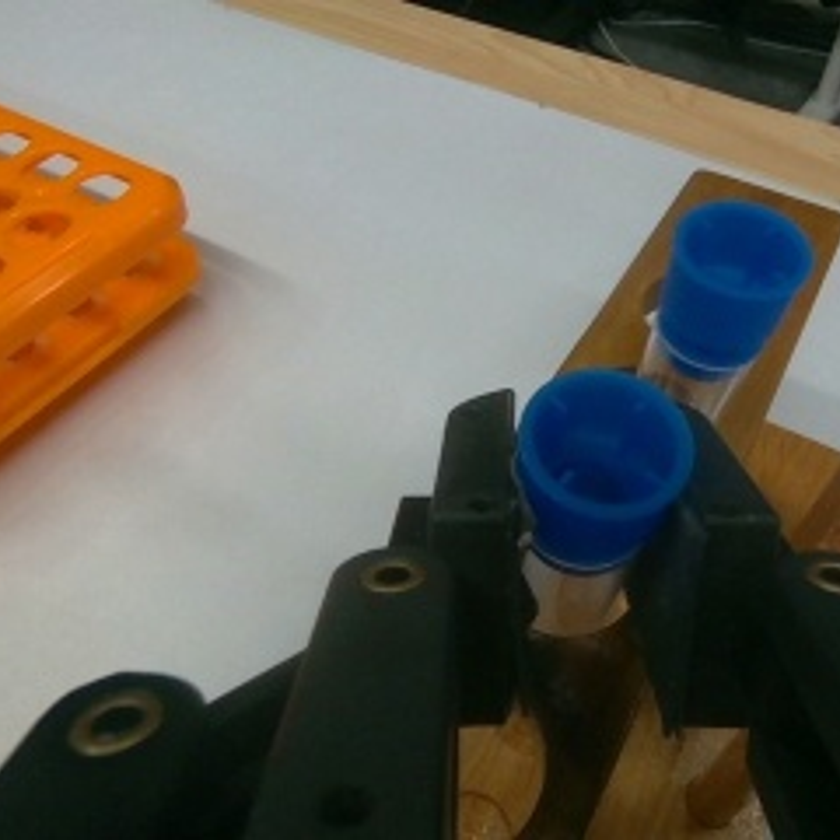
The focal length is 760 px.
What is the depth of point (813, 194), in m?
0.314
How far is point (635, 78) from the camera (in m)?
0.413
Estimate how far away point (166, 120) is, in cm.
34.0
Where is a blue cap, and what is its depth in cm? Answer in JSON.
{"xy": [740, 250], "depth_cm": 9.3}
